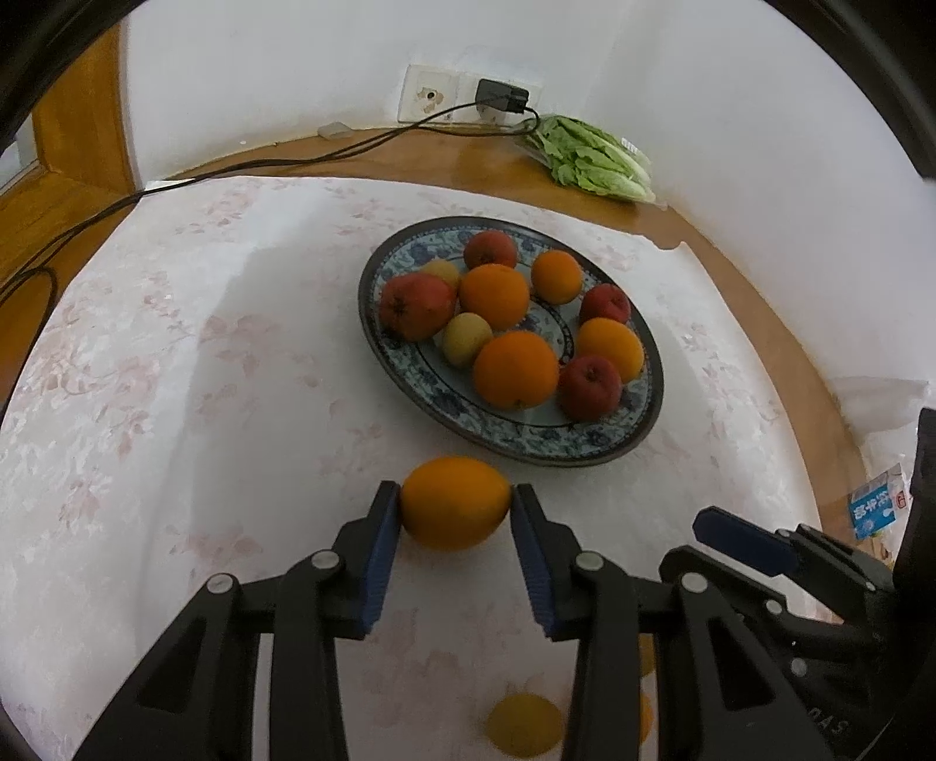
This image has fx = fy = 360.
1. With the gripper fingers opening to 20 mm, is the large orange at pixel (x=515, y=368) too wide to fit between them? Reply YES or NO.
YES
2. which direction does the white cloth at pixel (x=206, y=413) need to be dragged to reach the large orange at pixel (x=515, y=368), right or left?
Right
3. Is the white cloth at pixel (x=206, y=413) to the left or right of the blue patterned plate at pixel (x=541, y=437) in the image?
Left
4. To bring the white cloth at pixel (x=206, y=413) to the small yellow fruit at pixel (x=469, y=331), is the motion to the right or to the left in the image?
Right
